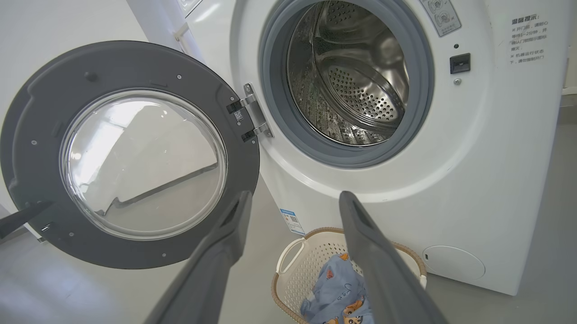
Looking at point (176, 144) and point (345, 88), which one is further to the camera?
point (345, 88)

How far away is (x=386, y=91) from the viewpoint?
62.3cm

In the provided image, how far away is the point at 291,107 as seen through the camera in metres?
0.502

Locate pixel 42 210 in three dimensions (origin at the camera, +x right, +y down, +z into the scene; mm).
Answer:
(-404, 83, 353)

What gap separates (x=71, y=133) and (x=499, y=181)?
646 millimetres

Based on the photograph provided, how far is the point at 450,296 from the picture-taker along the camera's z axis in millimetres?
429

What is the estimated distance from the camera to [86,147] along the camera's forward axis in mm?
374

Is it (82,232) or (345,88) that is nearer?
(82,232)

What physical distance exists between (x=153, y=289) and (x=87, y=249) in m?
0.463

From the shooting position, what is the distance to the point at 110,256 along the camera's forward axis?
1.351 feet

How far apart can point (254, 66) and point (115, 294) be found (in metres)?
0.933

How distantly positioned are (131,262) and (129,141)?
0.791 ft

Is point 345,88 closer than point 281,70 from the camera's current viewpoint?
No

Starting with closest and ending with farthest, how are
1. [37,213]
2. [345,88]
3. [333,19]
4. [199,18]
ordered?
[37,213]
[199,18]
[333,19]
[345,88]

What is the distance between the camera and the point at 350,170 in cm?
45.7

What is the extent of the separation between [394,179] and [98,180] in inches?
20.97

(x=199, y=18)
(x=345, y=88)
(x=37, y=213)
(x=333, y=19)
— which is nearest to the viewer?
(x=37, y=213)

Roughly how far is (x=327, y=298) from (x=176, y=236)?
334 mm

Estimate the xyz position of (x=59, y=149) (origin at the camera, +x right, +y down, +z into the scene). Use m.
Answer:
(-0.371, -0.020, 0.354)

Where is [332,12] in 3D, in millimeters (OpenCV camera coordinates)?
(119, -368, 542)

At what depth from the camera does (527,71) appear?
0.206m

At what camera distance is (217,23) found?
421mm

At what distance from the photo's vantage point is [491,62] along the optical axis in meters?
0.227
